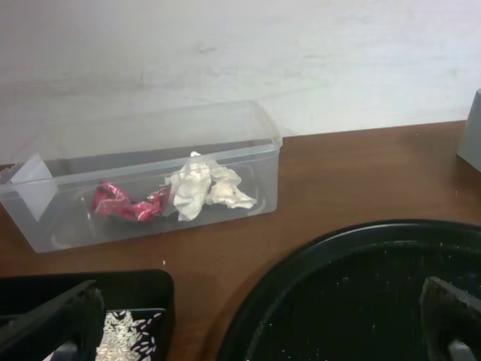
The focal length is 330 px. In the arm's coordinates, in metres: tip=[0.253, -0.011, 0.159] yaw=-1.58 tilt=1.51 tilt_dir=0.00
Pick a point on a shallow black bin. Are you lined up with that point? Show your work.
Shallow black bin: pixel (329, 309)
Where the gripper would land if lowered vertically: below the picture
Gap right in the picture ≈ 0.047 m
Gap up in the picture ≈ 0.127 m
Picture right, in the arm's axes = (cos(yaw), sin(yaw)) = (cos(-1.58), sin(-1.58)) = (-0.009, -1.000)
Picture up, in the arm's axes = (-sin(yaw), cos(yaw)) = (1.000, -0.009)
Move = gap right * picture right + gap up * picture up = 0.047 * (-0.009, -1.000) + 0.127 * (1.000, -0.009) = (0.127, -0.048) m
Goal = tip + move = (0.253, -0.011) + (0.127, -0.048) = (0.380, -0.059) m
Length of the move = sqrt(0.127^2 + (-0.048)^2) = 0.136 m
Lined up (within 0.02 m)? 0.136 >= 0.02, so no
